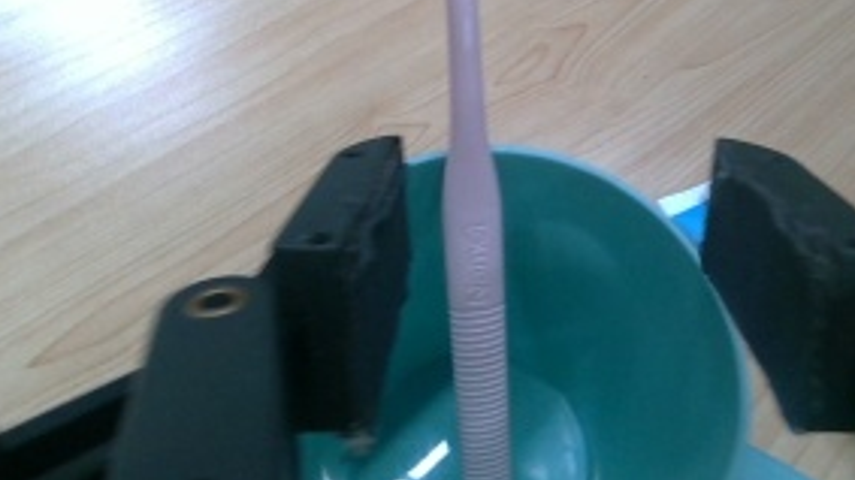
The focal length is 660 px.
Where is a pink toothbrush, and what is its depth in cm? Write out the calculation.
Location: (472, 140)
Opposite edges: (445, 199), (499, 198)
Apparent size = √((499 − 445)² + (199 − 198)²) = 54 px
Actual size ≈ 1.1 cm
Distance from the camera = focal length × actual size ÷ apparent size = 660 × 1.1 ÷ 54 = 13.4 cm
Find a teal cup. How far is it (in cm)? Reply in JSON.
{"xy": [632, 336], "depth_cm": 16.1}
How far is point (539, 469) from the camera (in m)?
0.197
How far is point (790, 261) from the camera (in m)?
0.084
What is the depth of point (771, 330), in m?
0.089
